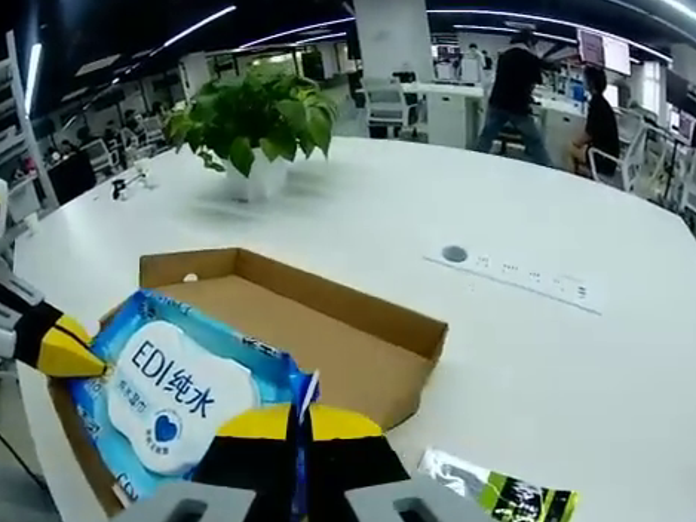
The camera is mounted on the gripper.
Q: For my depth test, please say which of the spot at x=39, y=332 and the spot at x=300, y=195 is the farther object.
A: The spot at x=300, y=195.
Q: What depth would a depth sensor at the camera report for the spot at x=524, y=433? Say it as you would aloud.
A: Twenty-two centimetres.
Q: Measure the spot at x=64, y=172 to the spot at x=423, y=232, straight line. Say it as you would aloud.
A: Two hundred eighty-nine centimetres.
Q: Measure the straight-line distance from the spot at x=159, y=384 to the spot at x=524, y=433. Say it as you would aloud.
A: Thirty centimetres.
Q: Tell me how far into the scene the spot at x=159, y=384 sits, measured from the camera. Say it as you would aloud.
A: Thirteen centimetres.
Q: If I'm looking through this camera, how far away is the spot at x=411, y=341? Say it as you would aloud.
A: Thirty centimetres.
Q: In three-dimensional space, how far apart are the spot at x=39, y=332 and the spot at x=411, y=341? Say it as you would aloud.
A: Thirty-two centimetres.
